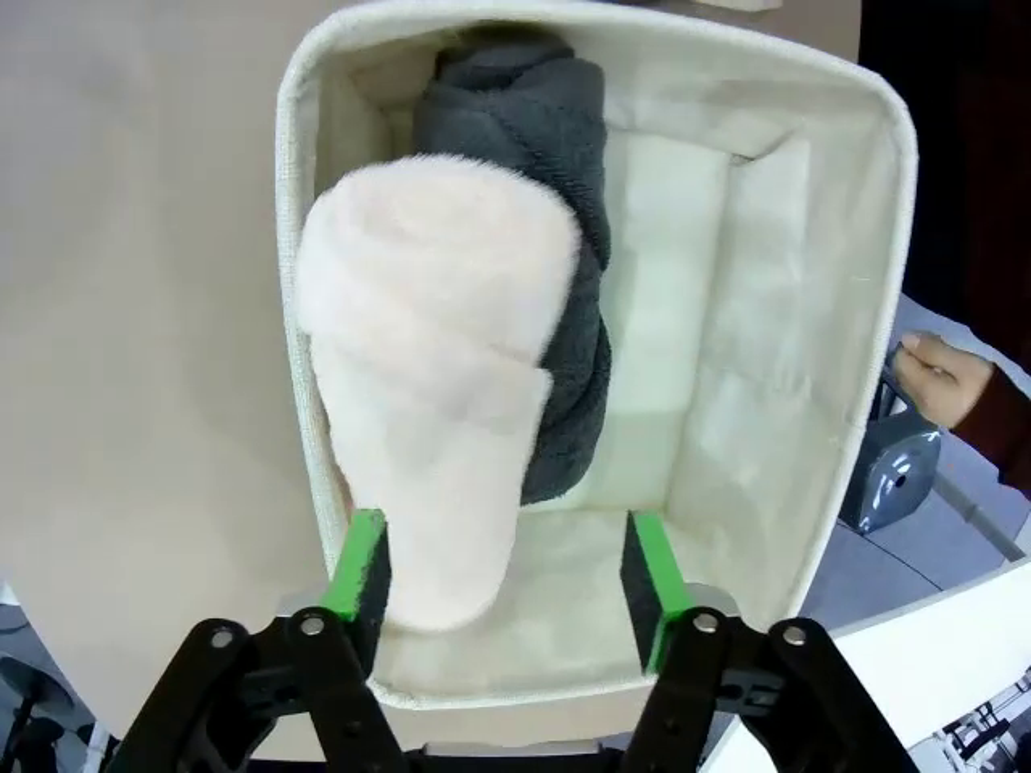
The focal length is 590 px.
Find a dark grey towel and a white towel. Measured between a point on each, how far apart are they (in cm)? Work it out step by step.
Dark grey towel: pixel (513, 103), depth: about 16.6 cm
White towel: pixel (438, 258), depth: about 14.3 cm
Offset in the image plane: about 5.9 cm
Depth offset = 16.6 - 14.3 = 2.3 cm
Total distance = sqrt(offset in the image plane^2 + depth offset^2) = sqrt(5.9^2 + 2.3^2) = 6.3 cm
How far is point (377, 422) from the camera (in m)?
0.161
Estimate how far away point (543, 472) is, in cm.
25.5
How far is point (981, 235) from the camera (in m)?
0.325
